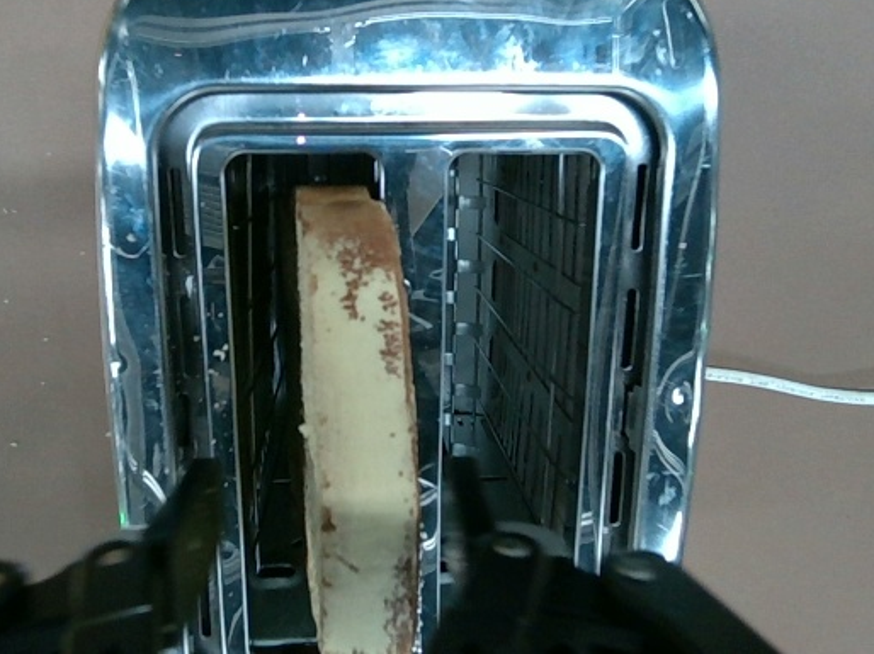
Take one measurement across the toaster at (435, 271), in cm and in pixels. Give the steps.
Physical size ≈ 14.8 cm
Opposite edges: (102, 282), (710, 263)
Size in pixels = √((710 − 102)² + (282 − 263)²) = 608 px
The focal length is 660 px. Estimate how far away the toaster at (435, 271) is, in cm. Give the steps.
Distance = focal length × physical size ÷ size in pixels = 660 × 14.8 ÷ 608 = 16.1 cm
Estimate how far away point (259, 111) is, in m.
0.150
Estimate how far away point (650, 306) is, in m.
0.164
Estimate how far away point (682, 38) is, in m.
0.147
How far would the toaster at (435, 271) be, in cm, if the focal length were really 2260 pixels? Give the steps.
Distance = focal length × physical size ÷ size in pixels = 2260 × 14.8 ÷ 608 = 55.0 cm
